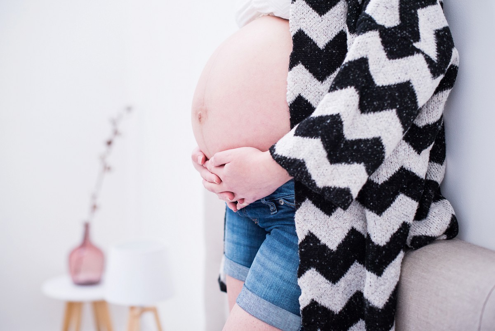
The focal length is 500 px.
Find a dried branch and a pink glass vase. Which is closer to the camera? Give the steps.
Dried branch: at (104, 161), depth ~ 189.6 cm
Pink glass vase: at (86, 261), depth ~ 163.7 cm
Depths: 163.7 < 189.6
Answer: pink glass vase
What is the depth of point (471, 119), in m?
0.746
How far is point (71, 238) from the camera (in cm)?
183.0
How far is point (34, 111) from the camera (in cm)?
175.6
